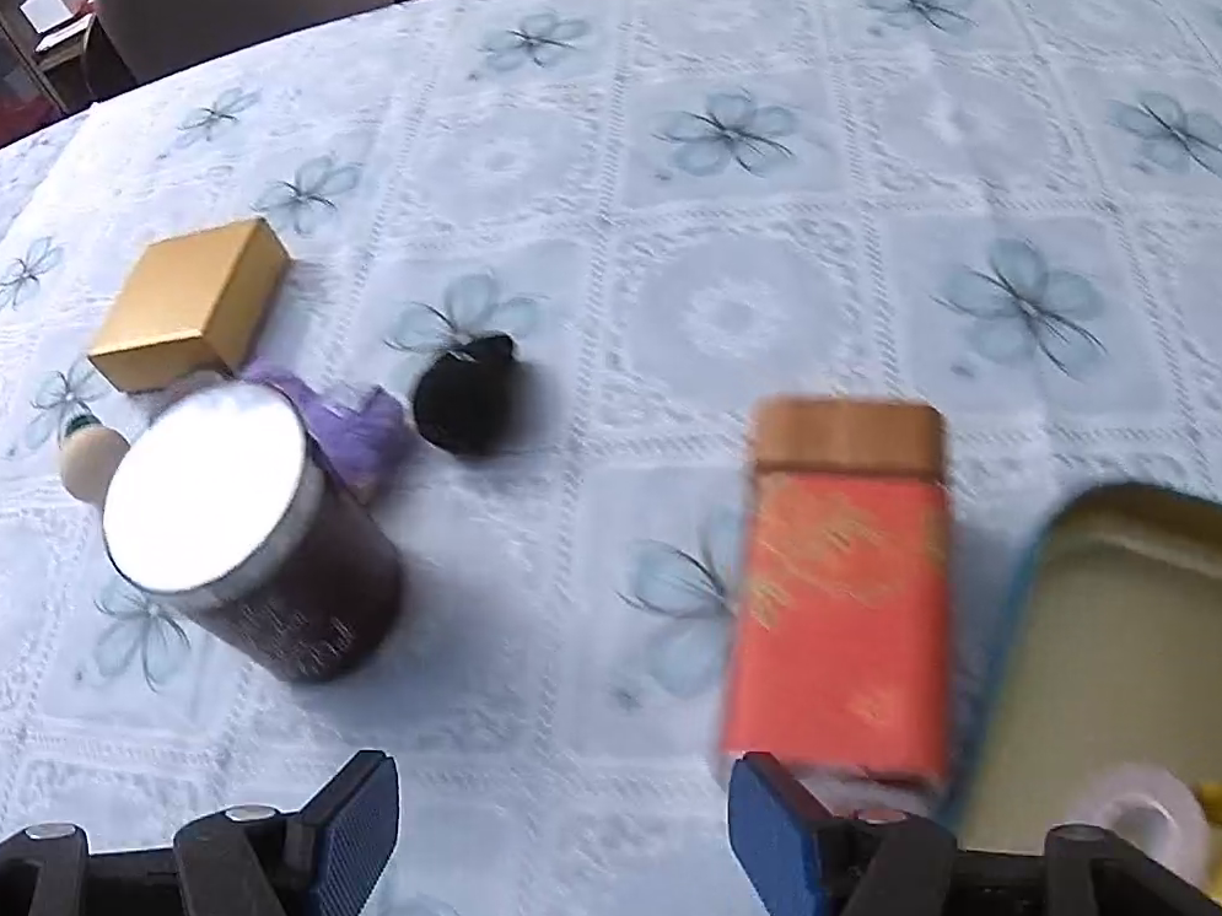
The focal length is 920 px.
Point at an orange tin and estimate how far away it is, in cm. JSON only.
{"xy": [844, 607], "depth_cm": 23.7}
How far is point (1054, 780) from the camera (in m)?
0.253
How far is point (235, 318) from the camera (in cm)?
42.7
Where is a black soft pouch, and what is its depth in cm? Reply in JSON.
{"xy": [466, 394], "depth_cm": 34.9}
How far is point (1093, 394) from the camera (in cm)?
31.3
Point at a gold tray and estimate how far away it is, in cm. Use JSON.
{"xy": [1206, 619], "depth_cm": 25.8}
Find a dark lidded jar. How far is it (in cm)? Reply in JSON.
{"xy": [260, 545], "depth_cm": 26.1}
